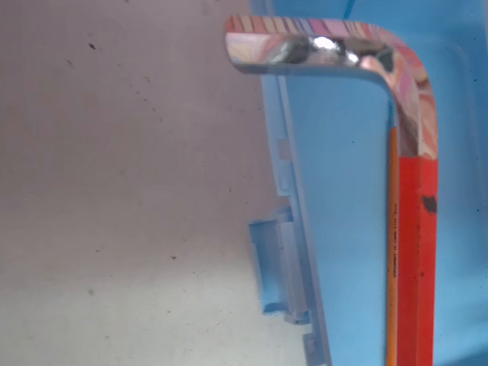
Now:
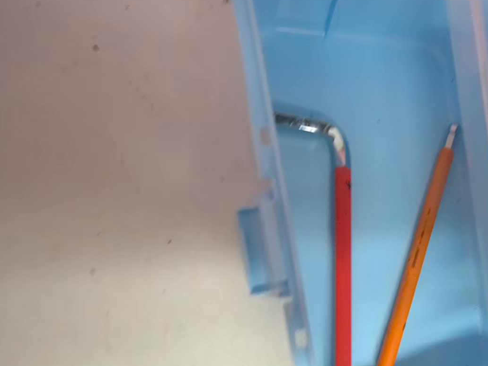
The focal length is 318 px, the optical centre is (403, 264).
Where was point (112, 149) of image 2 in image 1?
[112, 157]
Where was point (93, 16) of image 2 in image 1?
[90, 9]
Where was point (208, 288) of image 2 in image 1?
[216, 307]
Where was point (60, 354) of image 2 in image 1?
out of view
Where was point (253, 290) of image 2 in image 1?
[265, 309]
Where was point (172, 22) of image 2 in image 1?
[177, 16]
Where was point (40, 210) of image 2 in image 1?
[33, 225]
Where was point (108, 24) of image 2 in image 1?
[106, 18]
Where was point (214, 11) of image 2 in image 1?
[223, 4]
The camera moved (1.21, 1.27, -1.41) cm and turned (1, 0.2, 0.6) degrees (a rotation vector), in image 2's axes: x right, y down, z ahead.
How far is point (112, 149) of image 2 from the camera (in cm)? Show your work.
In image 1: (112, 157)
Lens distortion: small, but non-square pixels can throw off triangulation
Estimated depth: about 16.6 cm
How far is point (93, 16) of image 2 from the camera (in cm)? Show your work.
In image 1: (90, 9)
Lens distortion: small, but non-square pixels can throw off triangulation
Estimated depth: about 16.3 cm
